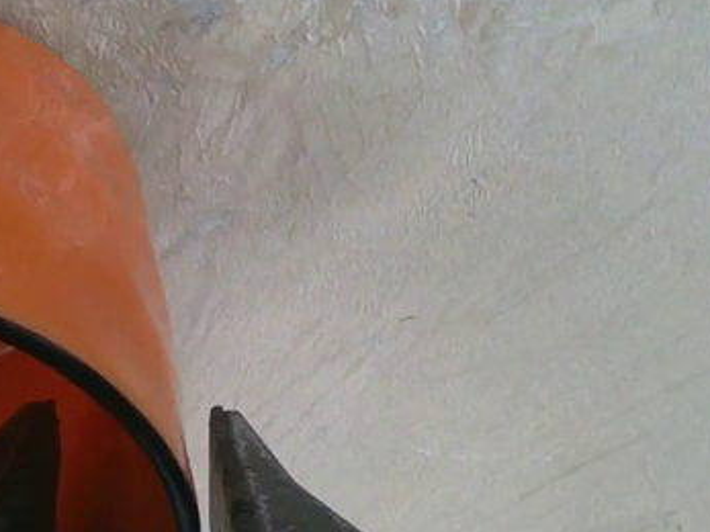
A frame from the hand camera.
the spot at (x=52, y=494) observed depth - 0.114 m
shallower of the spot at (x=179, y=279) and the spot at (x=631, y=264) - The spot at (x=179, y=279)
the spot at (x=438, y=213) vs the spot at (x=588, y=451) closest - The spot at (x=438, y=213)
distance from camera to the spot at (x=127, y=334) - 0.097 m
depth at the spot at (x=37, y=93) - 0.127 m
